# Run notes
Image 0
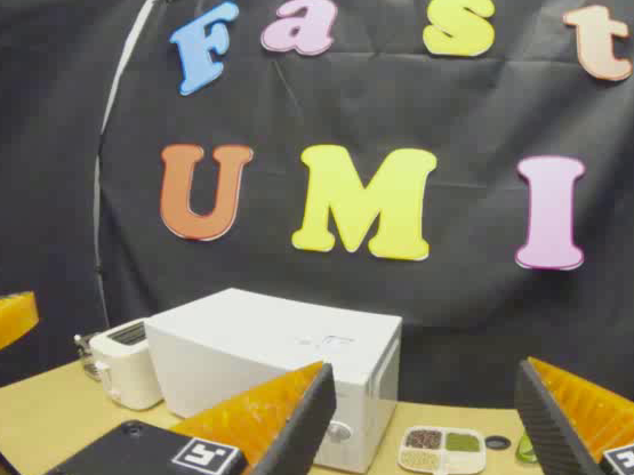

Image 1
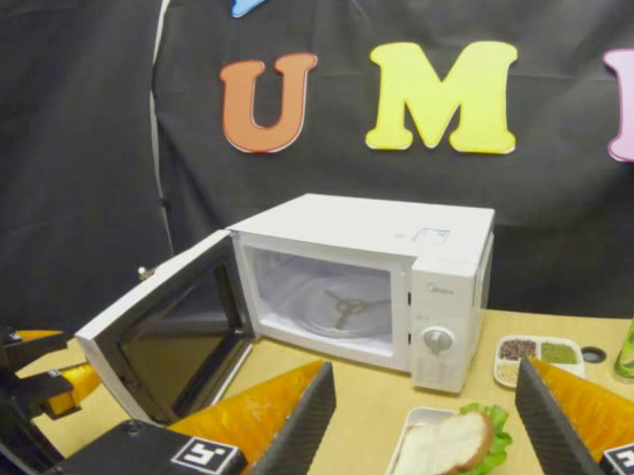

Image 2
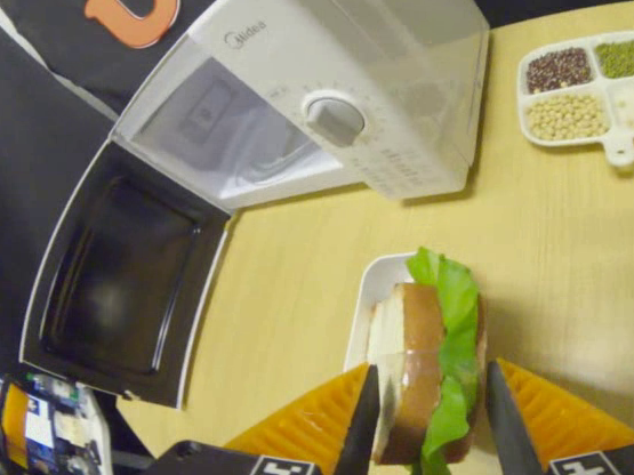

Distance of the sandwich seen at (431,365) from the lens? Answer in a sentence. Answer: That's 4.6 inches.
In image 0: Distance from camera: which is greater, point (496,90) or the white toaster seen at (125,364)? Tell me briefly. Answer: Looks like point (496,90).
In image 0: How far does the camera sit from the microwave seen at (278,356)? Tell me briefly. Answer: Looks like 20.1 inches.
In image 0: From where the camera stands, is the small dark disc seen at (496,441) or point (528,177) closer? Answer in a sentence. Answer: The small dark disc seen at (496,441) is nearer the lens.
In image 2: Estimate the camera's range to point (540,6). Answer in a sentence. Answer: The camera is 14.8 inches from point (540,6).
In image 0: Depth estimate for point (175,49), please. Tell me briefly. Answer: Looks like 41.9 inches.
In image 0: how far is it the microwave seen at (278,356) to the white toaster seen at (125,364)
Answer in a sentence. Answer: That's roughly 14.1 inches.
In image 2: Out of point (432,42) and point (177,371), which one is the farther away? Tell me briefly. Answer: Point (177,371).
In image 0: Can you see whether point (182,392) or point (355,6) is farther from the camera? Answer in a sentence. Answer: Point (355,6) sits farther back.
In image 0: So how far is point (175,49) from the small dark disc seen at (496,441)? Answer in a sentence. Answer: It comes to 61.1 inches.
